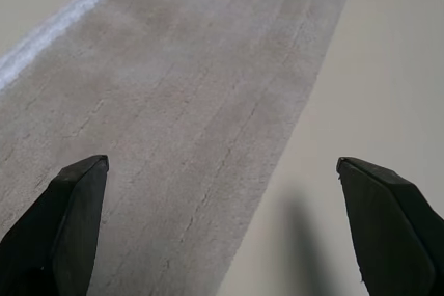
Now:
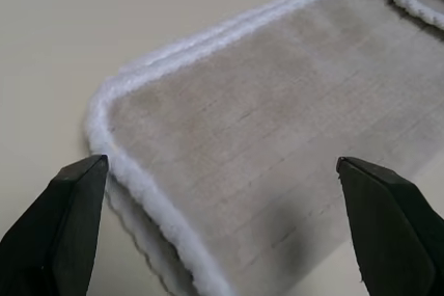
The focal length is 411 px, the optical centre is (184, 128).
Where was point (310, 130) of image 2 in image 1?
[129, 165]
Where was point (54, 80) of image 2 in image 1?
out of view
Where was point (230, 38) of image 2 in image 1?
[5, 79]
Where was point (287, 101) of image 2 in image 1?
[92, 137]
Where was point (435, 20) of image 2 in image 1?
out of view
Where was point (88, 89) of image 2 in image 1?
out of view
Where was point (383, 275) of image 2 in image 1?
on the gripper
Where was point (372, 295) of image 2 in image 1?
on the gripper
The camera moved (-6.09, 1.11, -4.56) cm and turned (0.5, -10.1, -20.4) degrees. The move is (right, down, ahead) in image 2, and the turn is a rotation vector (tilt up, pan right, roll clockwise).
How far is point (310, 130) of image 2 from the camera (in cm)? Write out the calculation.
In image 1: (129, 165)
Lens distortion: small
Without the rotation = (129, 165) rotated by (-0.5, 10.1, 20.4) degrees = (190, 160)
Disparity in x = 190 - 310 = -120 px
Pixels from centre = 190 - 184 = 6 px
Depth = (focal length * move right - pixels from centre * move ahead) / disparity = (411 * (-6.09) - 6 * (-4.56)) / (-120) = (-2502.99 - (-27.36)) / (-120) = -2475.63 / (-120) = 20.6 cm
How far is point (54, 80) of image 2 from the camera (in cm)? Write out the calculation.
In image 1: out of view, so can't triangulate
Depth by eye ~ 20.7 cm
